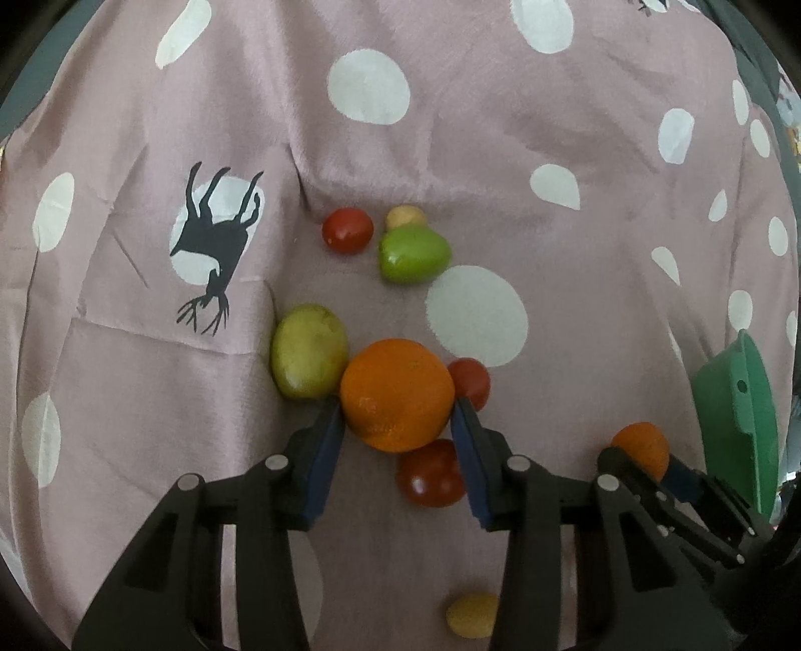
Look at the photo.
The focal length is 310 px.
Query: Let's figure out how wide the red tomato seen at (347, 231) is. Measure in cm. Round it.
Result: About 3 cm
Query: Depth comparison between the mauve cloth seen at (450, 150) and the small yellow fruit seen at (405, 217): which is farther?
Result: The mauve cloth
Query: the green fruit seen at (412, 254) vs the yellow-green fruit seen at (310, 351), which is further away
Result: The green fruit
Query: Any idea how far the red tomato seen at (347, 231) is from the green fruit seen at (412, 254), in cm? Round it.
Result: About 4 cm
